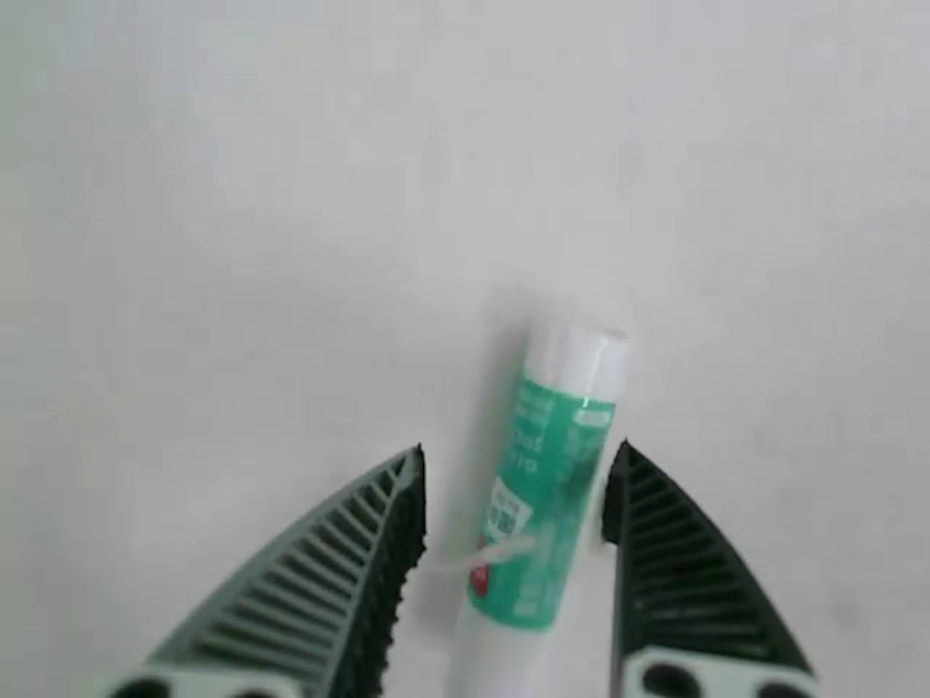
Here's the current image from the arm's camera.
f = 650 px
1. I'm wondering whether the white cap seen at (x=576, y=359) is less wide than 4 cm.
(a) No (b) Yes
(b)
2. Depth of the white cap seen at (x=576, y=359) from the viewer?
(a) 24.3 cm (b) 13.2 cm
(b)
3. depth of the glue stick seen at (x=570, y=388)
(a) 5.7 cm (b) 3.8 cm (c) 13.1 cm (d) 8.7 cm
(c)
